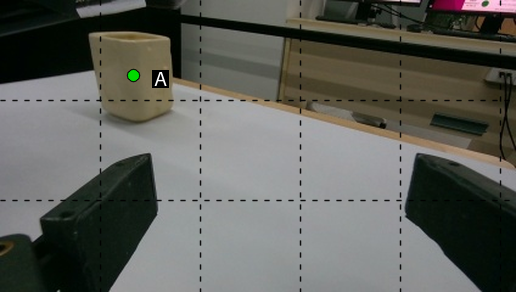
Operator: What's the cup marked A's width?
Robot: 0.10 m
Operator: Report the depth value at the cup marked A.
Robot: 0.33 m
